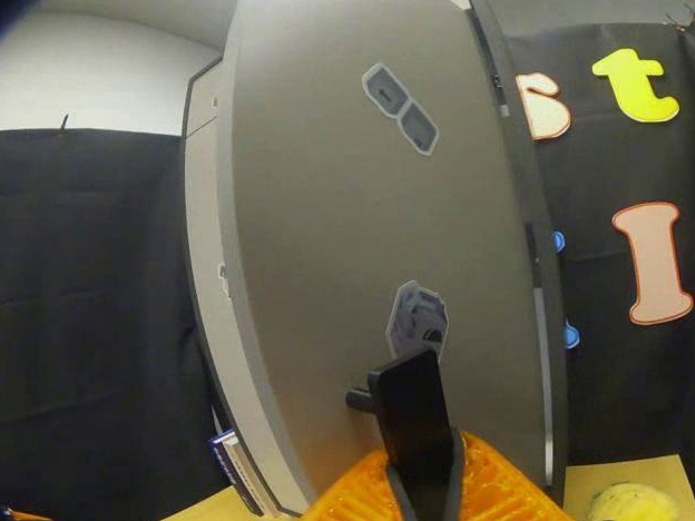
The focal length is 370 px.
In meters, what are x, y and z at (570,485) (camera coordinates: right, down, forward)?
(0.471, 0.587, 0.535)

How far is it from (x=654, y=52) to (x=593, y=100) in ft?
0.98

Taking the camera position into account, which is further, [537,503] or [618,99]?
[618,99]

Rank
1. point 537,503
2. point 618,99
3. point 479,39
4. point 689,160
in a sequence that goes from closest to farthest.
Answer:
point 537,503 < point 479,39 < point 689,160 < point 618,99

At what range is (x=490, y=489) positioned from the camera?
82 millimetres

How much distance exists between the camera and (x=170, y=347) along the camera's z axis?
3.803 feet

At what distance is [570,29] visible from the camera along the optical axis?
25.42 inches

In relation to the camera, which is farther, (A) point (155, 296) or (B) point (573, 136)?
(A) point (155, 296)

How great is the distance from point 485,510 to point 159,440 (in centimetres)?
141.5

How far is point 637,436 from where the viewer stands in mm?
559

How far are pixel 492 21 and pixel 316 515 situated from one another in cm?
42.7

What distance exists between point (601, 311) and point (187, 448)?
1.46 meters

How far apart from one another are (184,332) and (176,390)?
24.1 centimetres

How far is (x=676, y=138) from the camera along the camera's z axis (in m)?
0.52

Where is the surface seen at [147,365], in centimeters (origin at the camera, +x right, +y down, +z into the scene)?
(-74.4, 39.2, 109.3)

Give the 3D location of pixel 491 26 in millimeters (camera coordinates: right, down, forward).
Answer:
(120, -270, 262)

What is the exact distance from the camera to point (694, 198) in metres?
0.51

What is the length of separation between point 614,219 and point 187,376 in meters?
1.42

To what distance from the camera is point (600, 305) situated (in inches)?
24.89

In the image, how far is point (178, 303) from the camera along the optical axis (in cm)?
121.2

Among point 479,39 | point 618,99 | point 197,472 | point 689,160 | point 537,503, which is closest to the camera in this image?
point 537,503

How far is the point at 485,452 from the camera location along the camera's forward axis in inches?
4.16

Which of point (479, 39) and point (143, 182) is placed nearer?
point (479, 39)
